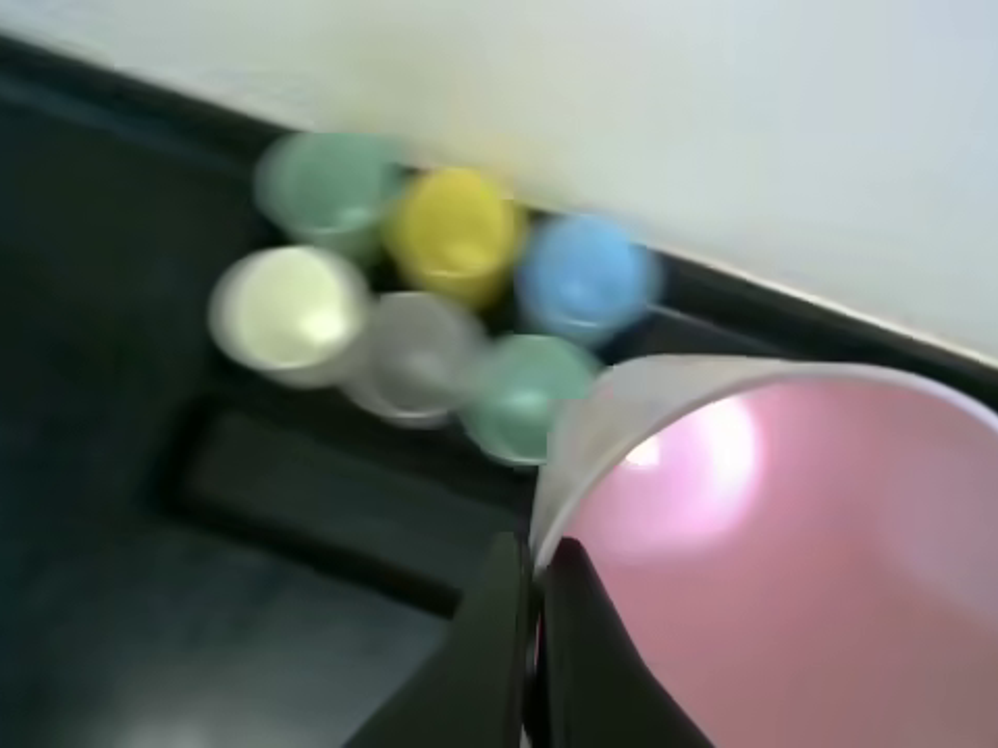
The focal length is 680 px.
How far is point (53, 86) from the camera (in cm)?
52.5
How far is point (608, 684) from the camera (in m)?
0.063
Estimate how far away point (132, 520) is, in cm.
43.0
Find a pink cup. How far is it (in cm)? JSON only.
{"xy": [820, 518], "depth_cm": 13.7}
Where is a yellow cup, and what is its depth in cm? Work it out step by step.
Position in the image: (456, 231)
Edge pixels: (398, 206), (515, 261)
Span in pixels = √((515 - 398)² + (261 - 206)²) = 129 px
True span ≈ 8.1 cm
Depth = focal length · true span / span in pixels = 680 · 8.1 / 129 = 42.7 cm
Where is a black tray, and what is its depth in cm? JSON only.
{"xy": [90, 470], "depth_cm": 43.6}
